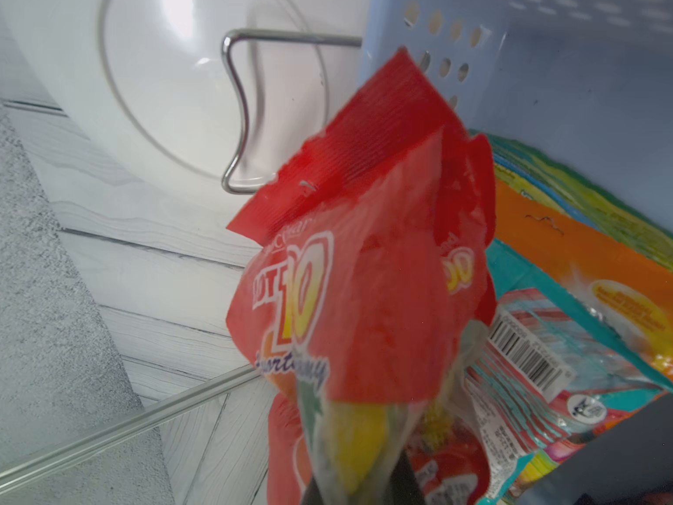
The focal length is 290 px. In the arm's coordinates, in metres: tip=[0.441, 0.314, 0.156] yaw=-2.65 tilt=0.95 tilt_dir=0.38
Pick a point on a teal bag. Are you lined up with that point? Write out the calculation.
Teal bag: pixel (539, 356)
Spot straight below the gripper: (498, 341)
Offset right in the image ≈ 0.016 m
Offset up in the image ≈ 0.000 m
Image right, in the arm's axes = (cos(yaw), sin(yaw)) = (cos(-2.65), sin(-2.65)) = (-0.882, -0.472)
Image up, in the arm's axes = (-sin(yaw), cos(yaw)) = (0.472, -0.882)
Move = offset right · image right + offset up · image up = 0.016 · (-0.882, -0.472) + 0.000 · (0.472, -0.882) = (-0.014, -0.008) m
Target = tip + move = (0.441, 0.314) + (-0.014, -0.008) = (0.427, 0.306) m
Length of the move = √((-0.014)² + (-0.008)²) = 0.016 m
Lined up (within 0.02 m)? 0.016 < 0.02, so yes
